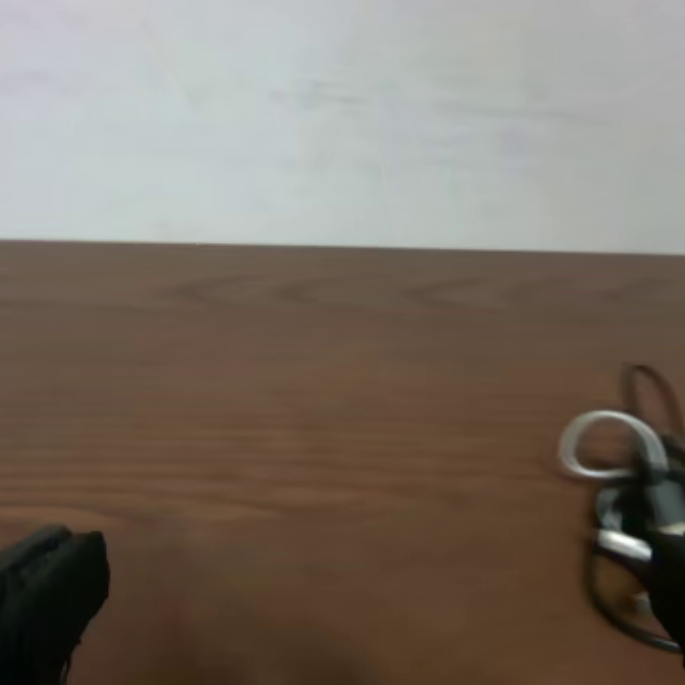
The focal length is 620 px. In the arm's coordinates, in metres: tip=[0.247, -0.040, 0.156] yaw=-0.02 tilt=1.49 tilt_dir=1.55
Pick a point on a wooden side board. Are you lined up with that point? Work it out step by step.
Wooden side board: at (284, 410)
Spot straight below the gripper: below the image
Gap right in the image ≈ -0.044 m
Gap up in the image ≈ 0.251 m
Image right, in the arm's axes = (cos(yaw), sin(yaw)) = (cos(-0.02), sin(-0.02)) = (1.000, -0.020)
Image up, in the arm's axes = (-sin(yaw), cos(yaw)) = (0.020, 1.000)
Move = gap right × image right + gap up × image up = -0.044 × (1.000, -0.020) + 0.251 × (0.020, 1.000) = (-0.039, 0.252) m
New position = tip + move = (0.247, -0.040) + (-0.039, 0.252) = (0.208, 0.212) m
Distance to move = √((-0.039)² + 0.252²) = 0.255 m
Lined up (within 0.02 m)? 0.255 ≥ 0.02, so no
